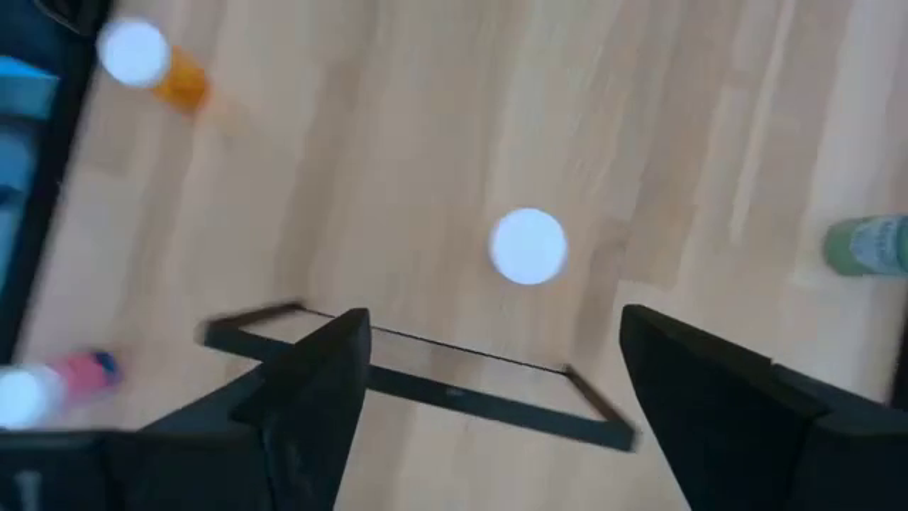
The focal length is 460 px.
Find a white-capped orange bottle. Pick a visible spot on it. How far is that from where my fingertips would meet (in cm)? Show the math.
Where the fingertips would meet: pixel (499, 333), depth ≈ 10.9 cm
White-capped orange bottle: pixel (144, 61), depth ≈ 32.4 cm
Forward = object depth − fingertip depth = 32.4 − 10.9 = 21.5 cm
Right of the fingertips ≈ -23.1 cm
Down from the fingertips ≈ -15.5 cm
Distance = √(forward² + right² + down²) = √(21.5² + (-23.1)² + (-15.5)²) = 35.2 cm
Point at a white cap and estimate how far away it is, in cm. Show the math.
Location: (528, 242)
Edges: (490, 246), (566, 246)
Apparent size = 566 − 490 = 76 px
Real size ≈ 4.6 cm
Distance from the camera = focal length × real size / apparent size = 460 × 4.6 / 76 = 27.8 cm
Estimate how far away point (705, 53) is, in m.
0.397
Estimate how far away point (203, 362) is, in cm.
38.3
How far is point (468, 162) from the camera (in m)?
0.346
